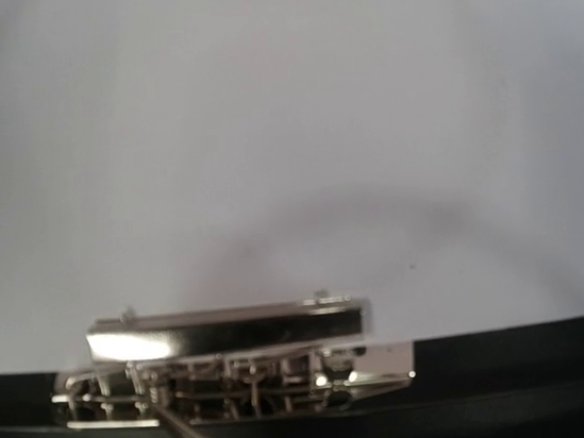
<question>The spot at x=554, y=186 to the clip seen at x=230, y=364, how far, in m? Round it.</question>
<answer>0.10</answer>
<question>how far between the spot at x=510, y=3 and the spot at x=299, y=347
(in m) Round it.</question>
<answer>0.12</answer>
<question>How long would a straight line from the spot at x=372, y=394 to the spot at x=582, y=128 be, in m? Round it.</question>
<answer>0.10</answer>
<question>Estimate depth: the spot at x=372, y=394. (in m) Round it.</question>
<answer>0.14</answer>
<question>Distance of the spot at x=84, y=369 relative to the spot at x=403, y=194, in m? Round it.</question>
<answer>0.10</answer>
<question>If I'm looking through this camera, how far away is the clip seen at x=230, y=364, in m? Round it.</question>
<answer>0.14</answer>
